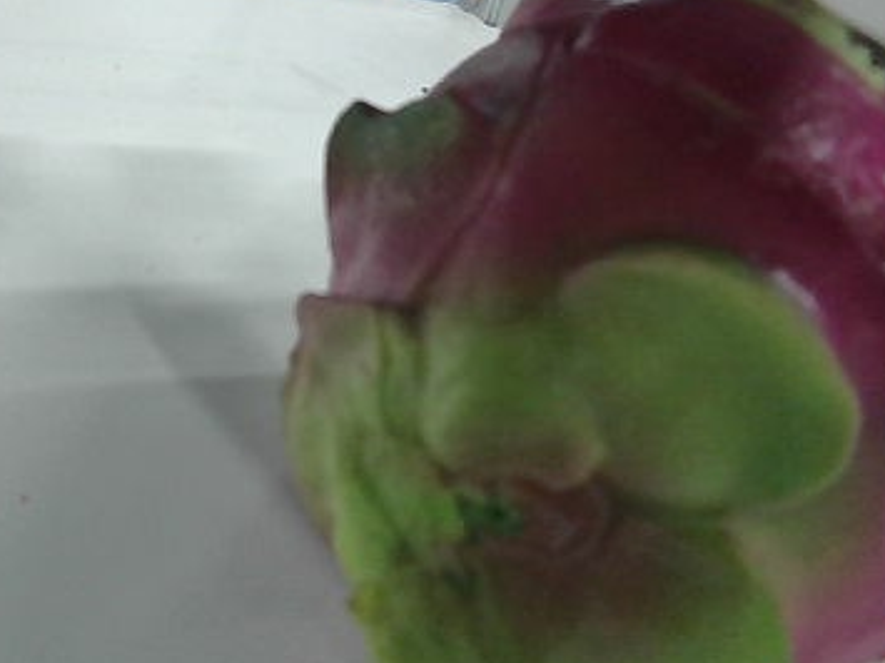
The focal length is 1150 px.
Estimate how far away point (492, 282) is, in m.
0.128
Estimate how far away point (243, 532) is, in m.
0.181
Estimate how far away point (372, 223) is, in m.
0.149
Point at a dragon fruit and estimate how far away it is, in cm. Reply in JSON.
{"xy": [694, 390], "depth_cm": 11.8}
